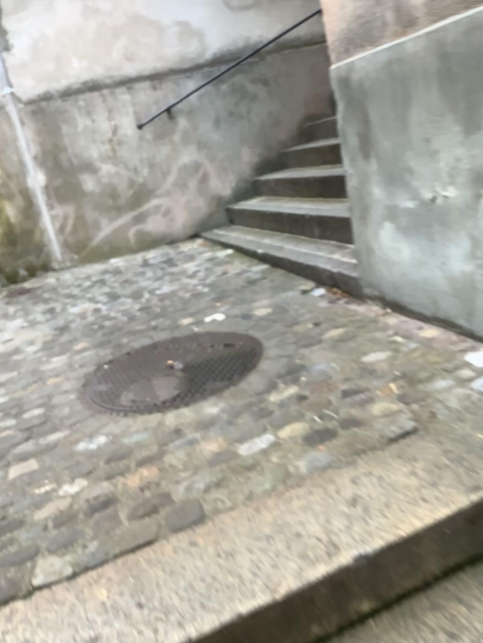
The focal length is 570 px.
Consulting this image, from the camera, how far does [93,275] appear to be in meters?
4.17

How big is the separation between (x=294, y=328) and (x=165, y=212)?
277cm

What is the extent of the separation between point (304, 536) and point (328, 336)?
3.52 feet

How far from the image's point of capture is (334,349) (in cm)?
206

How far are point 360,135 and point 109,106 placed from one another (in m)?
3.08

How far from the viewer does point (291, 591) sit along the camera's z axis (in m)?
1.11

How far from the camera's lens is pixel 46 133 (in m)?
4.47

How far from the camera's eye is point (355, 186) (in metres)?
2.24

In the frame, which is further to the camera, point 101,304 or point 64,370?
point 101,304

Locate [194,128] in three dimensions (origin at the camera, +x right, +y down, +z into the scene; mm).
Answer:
(-402, -1647, 4790)

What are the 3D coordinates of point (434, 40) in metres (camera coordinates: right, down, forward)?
(0.56, -0.82, 1.64)

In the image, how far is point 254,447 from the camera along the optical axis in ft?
5.12

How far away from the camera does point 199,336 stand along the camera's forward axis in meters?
2.51

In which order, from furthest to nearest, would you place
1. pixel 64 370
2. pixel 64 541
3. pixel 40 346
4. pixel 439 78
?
pixel 40 346
pixel 64 370
pixel 439 78
pixel 64 541

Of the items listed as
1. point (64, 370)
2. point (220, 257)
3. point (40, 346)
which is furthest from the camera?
point (220, 257)

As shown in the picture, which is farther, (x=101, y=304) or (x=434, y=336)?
(x=101, y=304)

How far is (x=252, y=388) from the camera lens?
1904mm

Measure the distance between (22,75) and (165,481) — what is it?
13.2 ft

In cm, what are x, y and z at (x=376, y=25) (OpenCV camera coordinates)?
(45, -98, 186)

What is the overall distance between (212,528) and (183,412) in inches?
23.7

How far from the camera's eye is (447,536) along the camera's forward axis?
1248 millimetres

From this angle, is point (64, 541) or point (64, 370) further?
point (64, 370)

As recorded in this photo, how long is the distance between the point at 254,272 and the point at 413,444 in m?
2.01
